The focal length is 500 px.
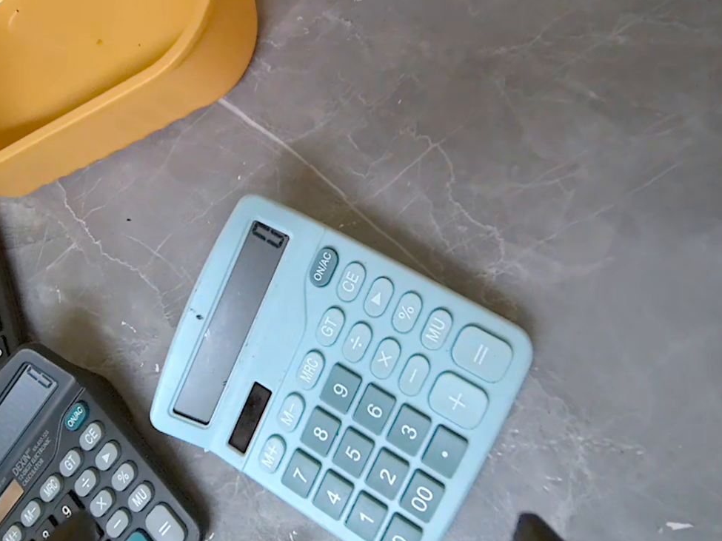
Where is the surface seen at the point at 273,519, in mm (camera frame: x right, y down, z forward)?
(-48, 123, 266)

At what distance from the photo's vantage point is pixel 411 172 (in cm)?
25.5

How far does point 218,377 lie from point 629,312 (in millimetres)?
185

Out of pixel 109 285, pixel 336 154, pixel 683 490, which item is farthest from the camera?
pixel 109 285

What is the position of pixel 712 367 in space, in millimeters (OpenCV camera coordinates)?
(137, 35, 221)

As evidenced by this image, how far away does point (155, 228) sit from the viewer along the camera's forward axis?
0.294 m

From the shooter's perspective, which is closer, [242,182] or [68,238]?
[242,182]

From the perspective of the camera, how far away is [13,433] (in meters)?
0.278

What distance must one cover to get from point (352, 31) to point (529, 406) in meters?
0.195

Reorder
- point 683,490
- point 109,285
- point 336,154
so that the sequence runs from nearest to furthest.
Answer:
point 683,490 → point 336,154 → point 109,285

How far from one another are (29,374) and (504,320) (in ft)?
0.849

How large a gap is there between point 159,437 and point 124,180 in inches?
5.93

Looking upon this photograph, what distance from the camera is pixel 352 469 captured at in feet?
0.771

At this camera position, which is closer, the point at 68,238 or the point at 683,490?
the point at 683,490

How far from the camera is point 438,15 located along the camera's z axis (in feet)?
0.838

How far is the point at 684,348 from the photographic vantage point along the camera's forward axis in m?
0.224

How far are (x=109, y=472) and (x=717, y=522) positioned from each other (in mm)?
286

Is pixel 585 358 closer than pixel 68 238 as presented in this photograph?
Yes

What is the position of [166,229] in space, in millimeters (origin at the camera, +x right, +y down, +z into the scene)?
(-120, -23, 292)

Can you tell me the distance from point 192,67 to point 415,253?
14.0cm

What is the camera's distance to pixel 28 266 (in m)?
0.322

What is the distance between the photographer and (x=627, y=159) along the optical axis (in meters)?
0.232

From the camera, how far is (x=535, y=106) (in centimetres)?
24.2
